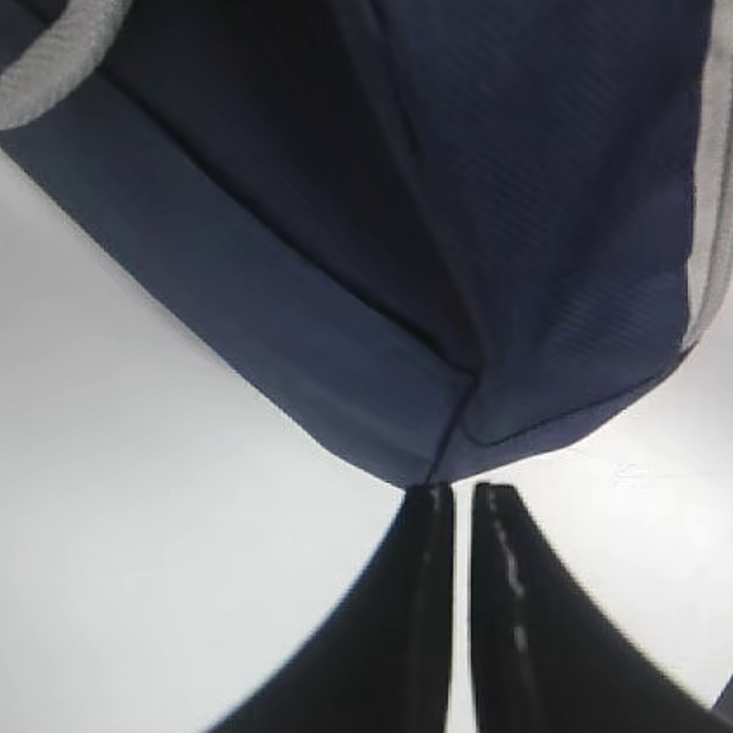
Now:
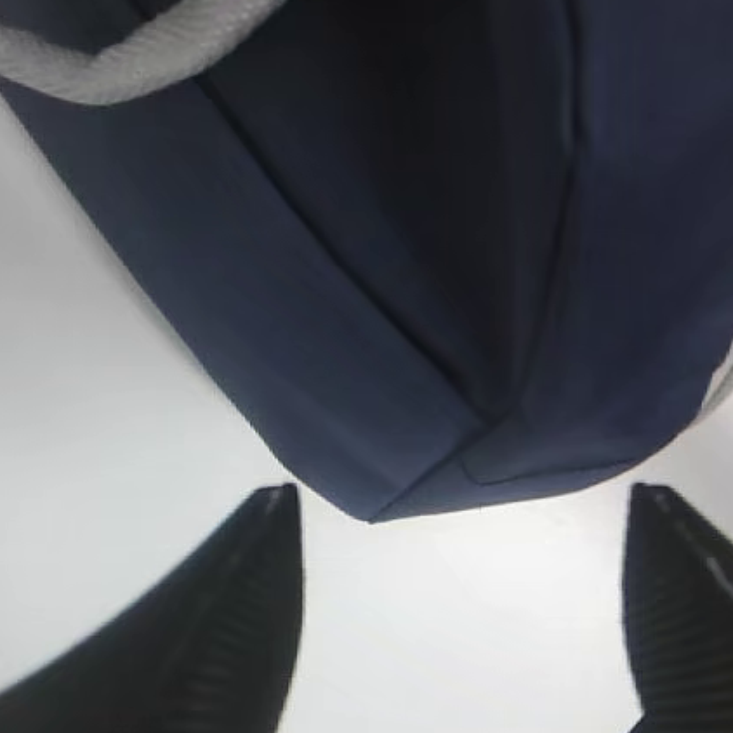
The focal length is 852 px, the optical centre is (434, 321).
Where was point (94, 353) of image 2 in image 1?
[133, 382]
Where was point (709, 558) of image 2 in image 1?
on the gripper
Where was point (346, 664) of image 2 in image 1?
hidden
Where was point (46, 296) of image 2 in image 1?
[76, 335]
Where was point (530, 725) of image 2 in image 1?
hidden
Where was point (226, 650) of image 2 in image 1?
on the gripper
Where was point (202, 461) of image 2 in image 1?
[258, 467]
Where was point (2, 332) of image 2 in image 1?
[43, 378]
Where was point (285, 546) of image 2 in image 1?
on the gripper
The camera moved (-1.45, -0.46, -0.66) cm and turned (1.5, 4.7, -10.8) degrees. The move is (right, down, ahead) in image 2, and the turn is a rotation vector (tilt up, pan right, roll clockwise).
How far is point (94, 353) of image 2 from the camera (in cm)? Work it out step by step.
Match in image 1: (133, 382)
Lens distortion: small
Without the rotation = (133, 382) rotated by (-1.5, -4.7, 10.8) degrees = (43, 340)
Parallax in x = 43 - 94 = -51 px
Pixels from centre = 43 - 434 = -391 px
Depth = (focal length * move right - pixels from centre * move ahead) / parallax = (852 * (-1.45) - (-391) * (-0.66)) / (-51) = (-1235.4 - 258.06) / (-51) = -1493.46 / (-51) = 29.3 cm
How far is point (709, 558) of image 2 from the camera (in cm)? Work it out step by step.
Match in image 1: it moves with the camera, so can't triangulate
Estimated depth ~ 9.5 cm
